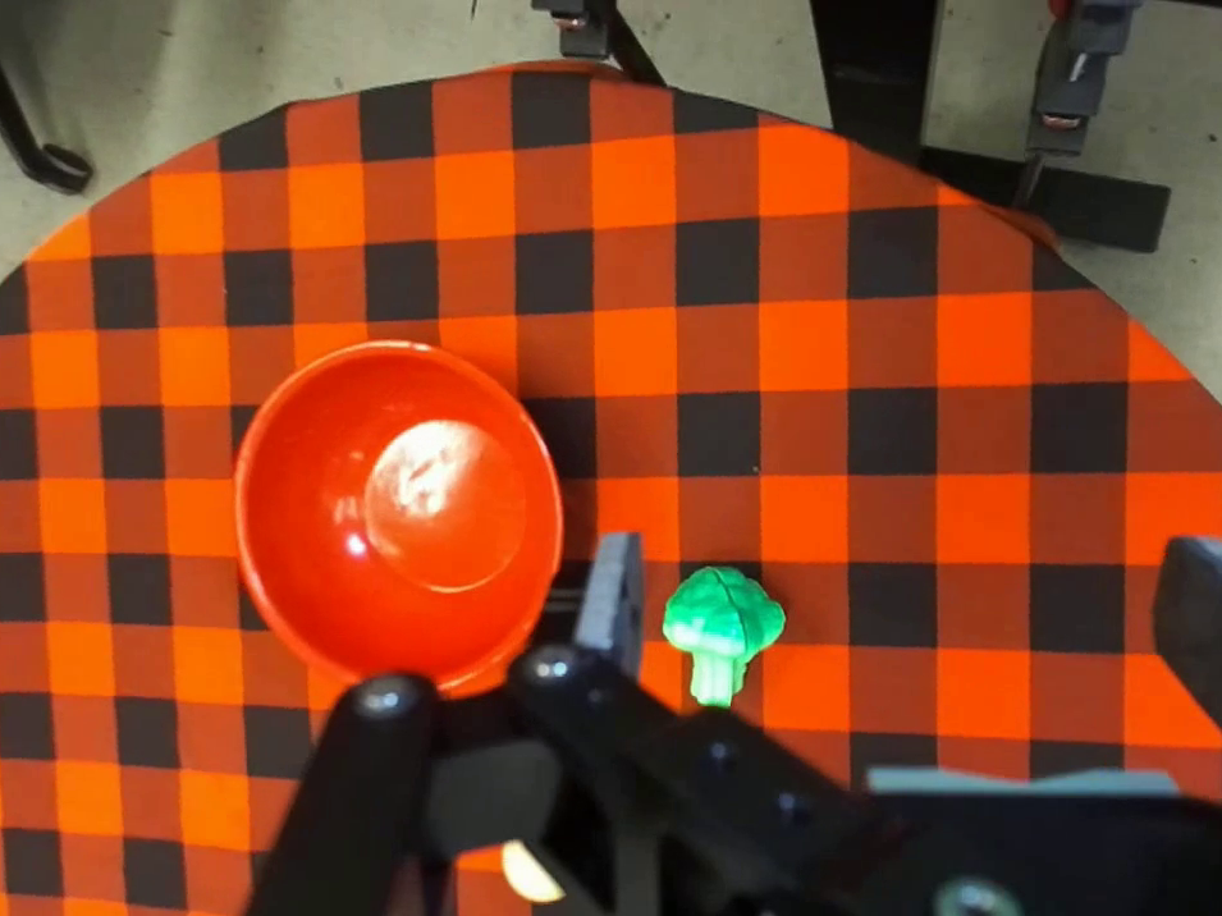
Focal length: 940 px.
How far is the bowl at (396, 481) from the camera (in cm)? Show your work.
Actual size: about 15.6 cm
Opposite edges: (237, 515), (561, 515)
Apparent size = 561 - 237 = 324 px
Depth = focal length * actual size / apparent size = 940 * 15.6 / 324 = 45.3 cm
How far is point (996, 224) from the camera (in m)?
0.41
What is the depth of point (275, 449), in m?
0.45
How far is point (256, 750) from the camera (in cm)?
50.9
